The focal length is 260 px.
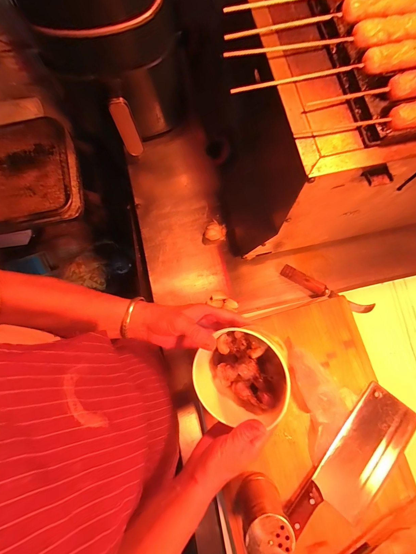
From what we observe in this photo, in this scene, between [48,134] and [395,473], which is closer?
[395,473]

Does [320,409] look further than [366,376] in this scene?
No

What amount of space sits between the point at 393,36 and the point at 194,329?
1.297 feet

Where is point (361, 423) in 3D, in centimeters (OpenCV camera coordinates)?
(26.1, 25.0, 42.1)

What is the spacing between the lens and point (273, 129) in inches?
17.60

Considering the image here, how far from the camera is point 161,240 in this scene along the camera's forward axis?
548 millimetres

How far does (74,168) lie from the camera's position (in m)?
0.62

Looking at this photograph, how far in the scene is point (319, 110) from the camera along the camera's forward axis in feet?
0.93

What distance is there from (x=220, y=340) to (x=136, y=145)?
1.393 feet

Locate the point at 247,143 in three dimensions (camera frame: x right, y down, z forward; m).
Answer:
(0.075, -0.238, 0.479)

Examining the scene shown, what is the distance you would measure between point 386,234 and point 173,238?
1.498 feet

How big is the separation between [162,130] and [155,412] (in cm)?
54.8

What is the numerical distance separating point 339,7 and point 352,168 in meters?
0.20

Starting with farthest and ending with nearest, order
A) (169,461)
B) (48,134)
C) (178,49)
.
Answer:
(48,134), (178,49), (169,461)

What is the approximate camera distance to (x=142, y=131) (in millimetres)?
567

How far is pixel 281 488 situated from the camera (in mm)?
407

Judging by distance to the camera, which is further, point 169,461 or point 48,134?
point 48,134

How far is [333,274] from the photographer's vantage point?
53.9 cm

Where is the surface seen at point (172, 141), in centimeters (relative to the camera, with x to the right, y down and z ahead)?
(-7.6, -30.6, 61.7)

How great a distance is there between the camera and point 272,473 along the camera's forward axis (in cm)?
41.8

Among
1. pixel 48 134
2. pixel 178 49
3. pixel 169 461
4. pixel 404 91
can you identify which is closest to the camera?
pixel 404 91

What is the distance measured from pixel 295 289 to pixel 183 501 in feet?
1.25

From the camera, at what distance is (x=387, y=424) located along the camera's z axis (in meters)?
0.42
